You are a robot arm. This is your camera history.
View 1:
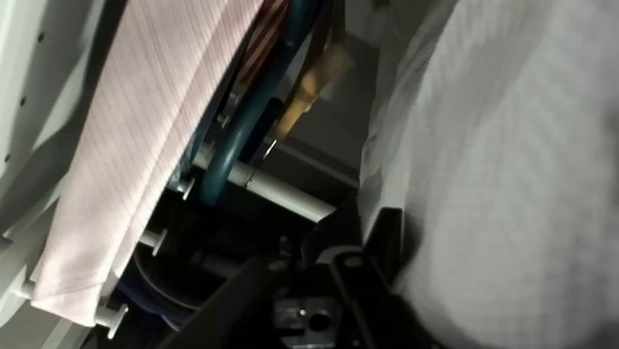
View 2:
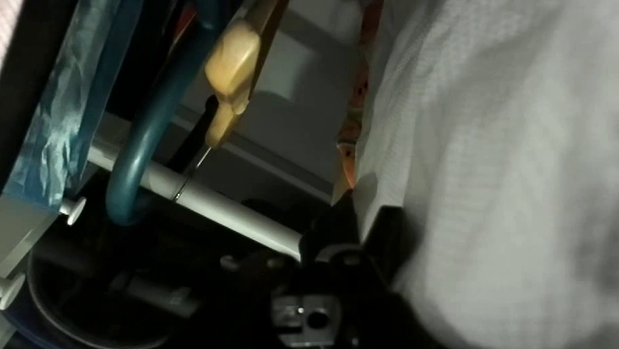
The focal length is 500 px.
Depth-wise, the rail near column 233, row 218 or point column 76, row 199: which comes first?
point column 76, row 199
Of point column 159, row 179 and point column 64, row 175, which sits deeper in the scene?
point column 159, row 179
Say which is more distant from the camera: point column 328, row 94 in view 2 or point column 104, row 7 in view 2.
point column 328, row 94 in view 2
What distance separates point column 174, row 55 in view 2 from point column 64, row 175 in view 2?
9.1 cm
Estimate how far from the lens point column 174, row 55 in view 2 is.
26.7 cm
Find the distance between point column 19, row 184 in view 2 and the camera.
27.5 cm
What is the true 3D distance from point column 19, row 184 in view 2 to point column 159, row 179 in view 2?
16.3 cm
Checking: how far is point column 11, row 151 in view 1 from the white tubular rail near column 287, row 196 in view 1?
36.8 cm
